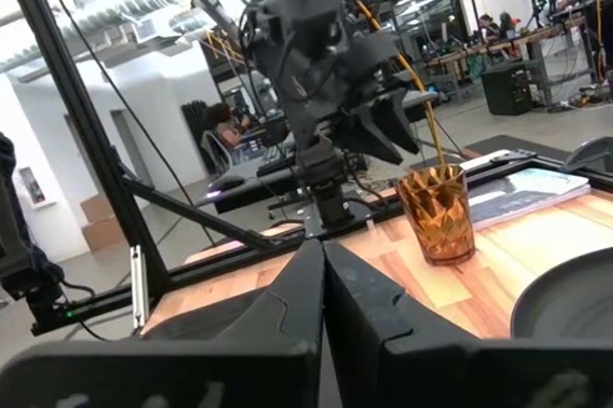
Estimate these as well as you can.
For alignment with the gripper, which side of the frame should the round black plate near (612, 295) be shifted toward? Left.
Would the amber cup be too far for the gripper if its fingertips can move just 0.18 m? Yes.
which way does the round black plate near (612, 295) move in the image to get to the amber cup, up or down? Up.
